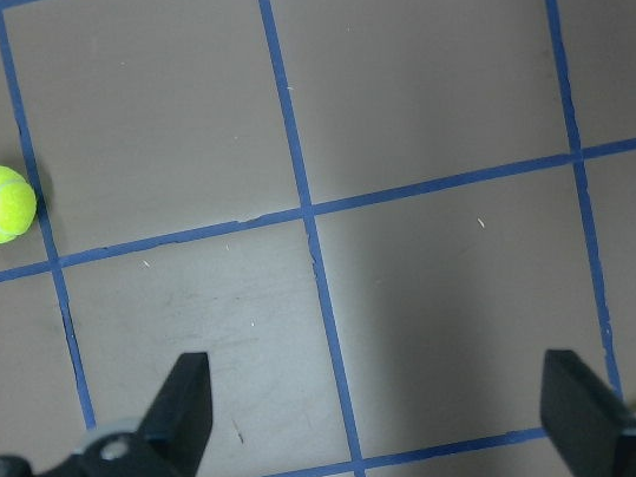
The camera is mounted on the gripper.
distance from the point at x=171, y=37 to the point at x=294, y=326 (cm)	27
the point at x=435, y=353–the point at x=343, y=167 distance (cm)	18
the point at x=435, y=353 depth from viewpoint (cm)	49
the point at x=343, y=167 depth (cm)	48
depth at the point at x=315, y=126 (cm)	48
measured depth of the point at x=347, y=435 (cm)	50
